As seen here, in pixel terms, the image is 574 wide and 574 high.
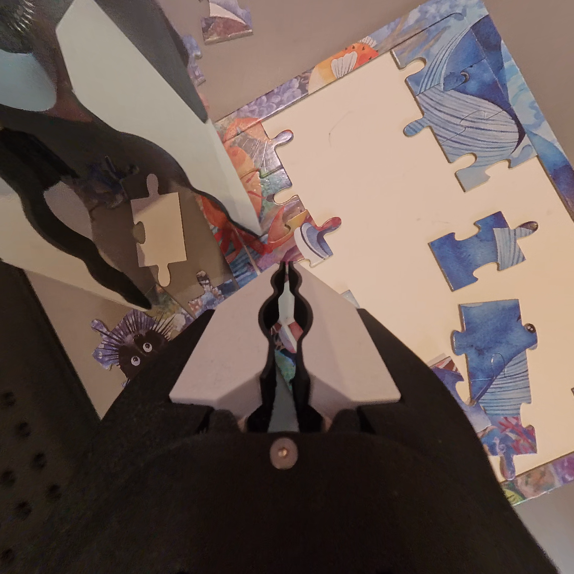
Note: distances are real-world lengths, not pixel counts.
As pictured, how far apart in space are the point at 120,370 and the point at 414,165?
0.24m

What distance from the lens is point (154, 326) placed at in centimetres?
16.6

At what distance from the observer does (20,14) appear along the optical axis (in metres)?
0.06

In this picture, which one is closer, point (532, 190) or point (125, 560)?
point (125, 560)

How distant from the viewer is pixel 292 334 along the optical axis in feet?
0.52

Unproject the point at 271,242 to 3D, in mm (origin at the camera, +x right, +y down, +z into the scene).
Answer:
(-10, -30, 161)

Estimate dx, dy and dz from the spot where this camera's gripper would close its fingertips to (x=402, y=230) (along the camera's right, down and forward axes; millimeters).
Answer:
(74, -22, 2)

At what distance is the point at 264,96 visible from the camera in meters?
0.16

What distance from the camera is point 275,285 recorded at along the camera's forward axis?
0.388 ft

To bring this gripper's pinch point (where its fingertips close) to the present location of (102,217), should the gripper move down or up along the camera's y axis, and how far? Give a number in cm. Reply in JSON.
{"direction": "up", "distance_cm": 3.4}

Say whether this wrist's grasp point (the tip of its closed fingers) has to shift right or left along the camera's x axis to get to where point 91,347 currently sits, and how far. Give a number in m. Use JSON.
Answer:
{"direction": "left", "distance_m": 0.138}

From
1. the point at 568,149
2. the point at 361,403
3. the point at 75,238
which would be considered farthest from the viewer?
the point at 568,149

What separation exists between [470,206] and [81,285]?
0.732 feet

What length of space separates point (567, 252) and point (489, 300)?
5.4 centimetres

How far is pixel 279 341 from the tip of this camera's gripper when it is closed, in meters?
0.05

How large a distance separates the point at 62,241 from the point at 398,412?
0.14 meters

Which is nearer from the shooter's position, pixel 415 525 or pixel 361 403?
pixel 415 525

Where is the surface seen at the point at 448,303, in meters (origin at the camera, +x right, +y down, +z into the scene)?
(0.102, 0.011, 0.153)

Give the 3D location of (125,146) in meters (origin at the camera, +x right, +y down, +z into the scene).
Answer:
(-0.113, -0.098, 0.168)

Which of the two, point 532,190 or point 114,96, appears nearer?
point 114,96

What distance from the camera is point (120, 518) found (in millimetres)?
41

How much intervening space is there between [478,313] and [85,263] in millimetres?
216

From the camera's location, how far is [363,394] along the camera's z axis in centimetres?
6.5

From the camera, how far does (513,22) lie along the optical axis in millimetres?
149

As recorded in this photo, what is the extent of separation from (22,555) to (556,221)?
1.280ft

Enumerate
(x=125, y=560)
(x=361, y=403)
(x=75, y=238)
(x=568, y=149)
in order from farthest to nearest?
(x=568, y=149) > (x=75, y=238) > (x=361, y=403) > (x=125, y=560)

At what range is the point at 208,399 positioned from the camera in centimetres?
6.3
